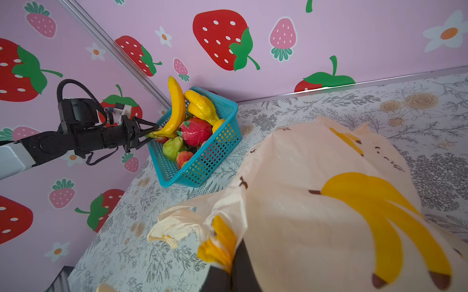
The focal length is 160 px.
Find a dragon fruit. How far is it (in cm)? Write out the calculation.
Location: (195, 133)
Endpoints: (184, 140), (206, 121)
Size in the image = sqrt((206 - 184)^2 + (140 - 121)^2) = 29 px
Physical size: about 8.7 cm
Depth = focal length * physical size / size in the image = 160 * 8.7 / 29 = 48.0 cm
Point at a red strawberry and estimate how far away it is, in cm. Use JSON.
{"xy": [221, 32], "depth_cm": 46.2}
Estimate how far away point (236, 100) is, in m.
0.645
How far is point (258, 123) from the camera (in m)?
0.487
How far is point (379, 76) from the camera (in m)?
0.379
